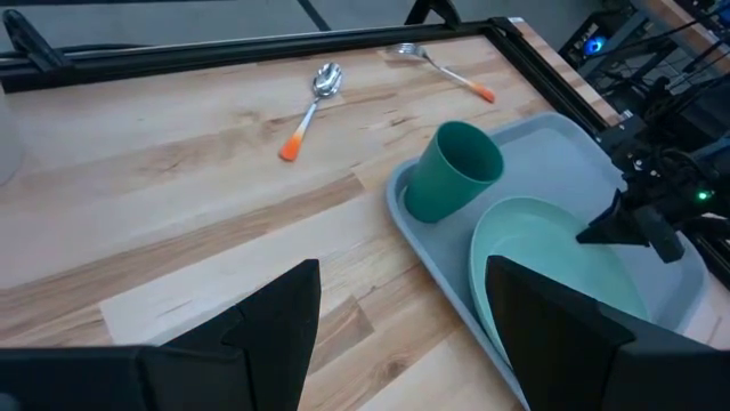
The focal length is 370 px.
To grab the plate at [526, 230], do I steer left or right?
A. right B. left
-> A. right
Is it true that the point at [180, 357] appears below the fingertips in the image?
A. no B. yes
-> B. yes
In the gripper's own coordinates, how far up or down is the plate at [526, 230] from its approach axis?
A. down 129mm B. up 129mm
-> A. down 129mm
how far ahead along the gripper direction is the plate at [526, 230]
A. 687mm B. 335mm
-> B. 335mm
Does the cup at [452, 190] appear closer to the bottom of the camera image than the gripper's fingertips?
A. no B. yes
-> A. no
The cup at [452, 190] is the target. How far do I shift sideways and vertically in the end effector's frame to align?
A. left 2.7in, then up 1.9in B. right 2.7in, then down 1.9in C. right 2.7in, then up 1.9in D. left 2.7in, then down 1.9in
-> B. right 2.7in, then down 1.9in
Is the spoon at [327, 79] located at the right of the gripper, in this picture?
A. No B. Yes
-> A. No
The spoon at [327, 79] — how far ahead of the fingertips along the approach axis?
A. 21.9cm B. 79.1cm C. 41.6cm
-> C. 41.6cm
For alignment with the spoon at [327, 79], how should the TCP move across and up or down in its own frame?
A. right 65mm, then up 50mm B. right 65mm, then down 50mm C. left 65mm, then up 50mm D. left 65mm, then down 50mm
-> C. left 65mm, then up 50mm
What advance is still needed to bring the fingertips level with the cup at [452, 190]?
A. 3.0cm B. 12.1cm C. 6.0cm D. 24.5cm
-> D. 24.5cm
